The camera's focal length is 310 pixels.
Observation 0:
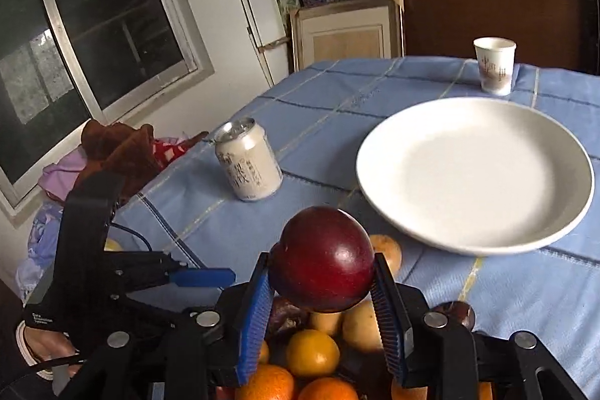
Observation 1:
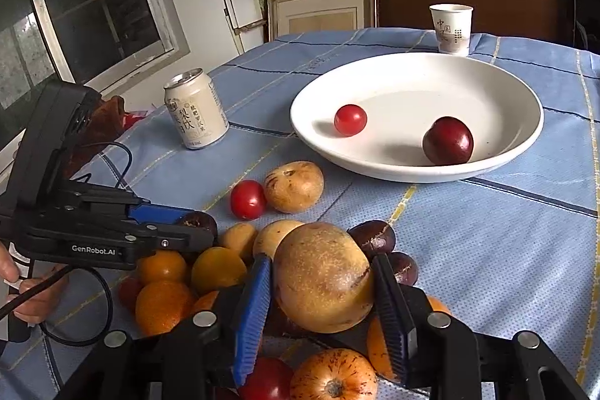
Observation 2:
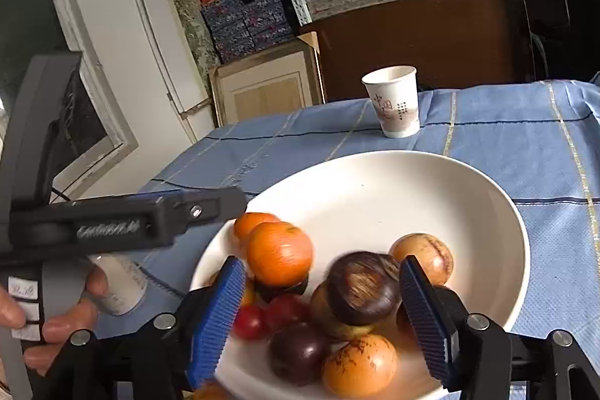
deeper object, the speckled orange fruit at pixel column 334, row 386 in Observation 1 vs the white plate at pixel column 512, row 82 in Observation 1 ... the white plate
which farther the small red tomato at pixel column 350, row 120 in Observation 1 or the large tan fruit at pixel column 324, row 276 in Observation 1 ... the small red tomato
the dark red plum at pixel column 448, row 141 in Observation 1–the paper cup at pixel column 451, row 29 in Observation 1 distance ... 12in
